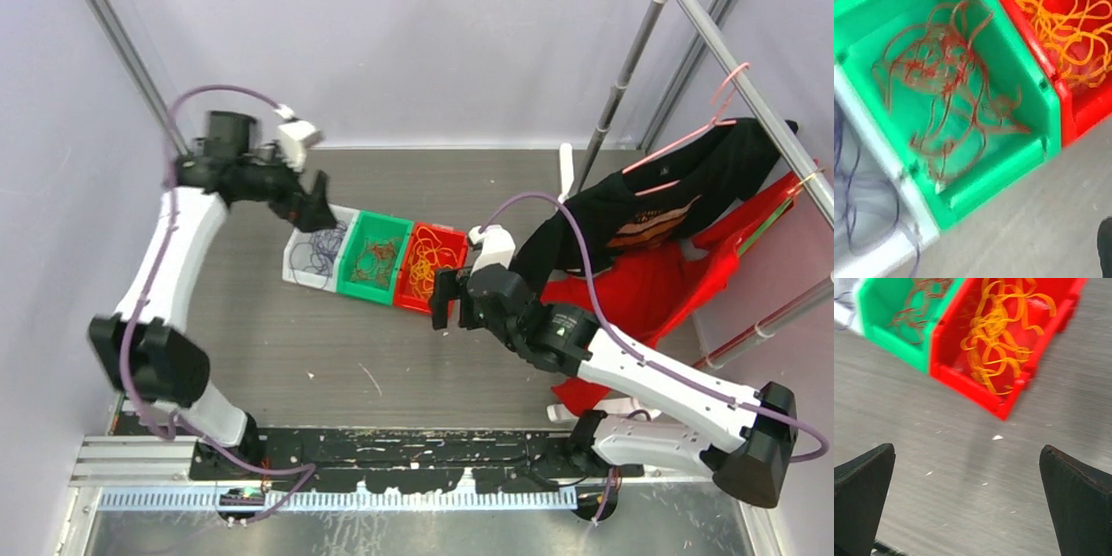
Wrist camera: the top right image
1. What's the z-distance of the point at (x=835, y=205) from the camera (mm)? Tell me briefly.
369 mm from the camera.
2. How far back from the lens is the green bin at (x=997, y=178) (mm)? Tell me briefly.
Close to 362 mm.
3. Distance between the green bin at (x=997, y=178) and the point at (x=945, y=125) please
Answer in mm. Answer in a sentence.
It comes to 69 mm.
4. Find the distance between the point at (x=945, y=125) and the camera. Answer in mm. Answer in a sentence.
It's 395 mm away.
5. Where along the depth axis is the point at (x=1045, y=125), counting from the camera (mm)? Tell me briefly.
Estimated at 359 mm.
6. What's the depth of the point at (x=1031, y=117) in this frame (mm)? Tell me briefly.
Roughly 371 mm from the viewpoint.
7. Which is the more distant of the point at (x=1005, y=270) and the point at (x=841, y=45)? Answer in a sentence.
That's the point at (x=1005, y=270).
